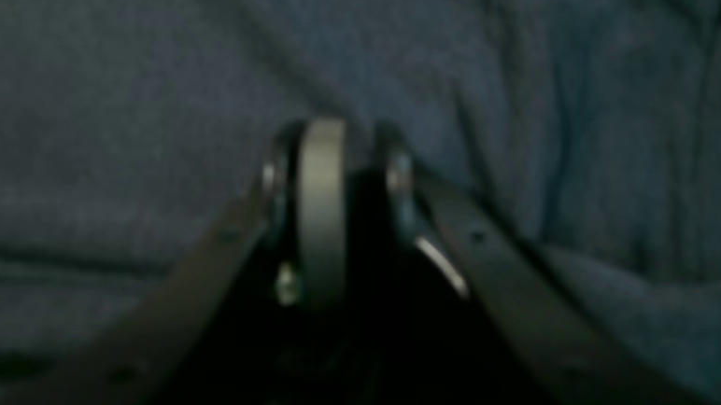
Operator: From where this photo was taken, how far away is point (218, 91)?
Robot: Approximately 14.7 cm.
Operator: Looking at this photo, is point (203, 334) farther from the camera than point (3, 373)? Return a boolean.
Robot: False
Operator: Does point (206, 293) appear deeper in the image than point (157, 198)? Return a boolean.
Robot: False
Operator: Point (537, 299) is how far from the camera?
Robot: Approximately 7.0 cm.
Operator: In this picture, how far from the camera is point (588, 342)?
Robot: Approximately 6.2 cm.
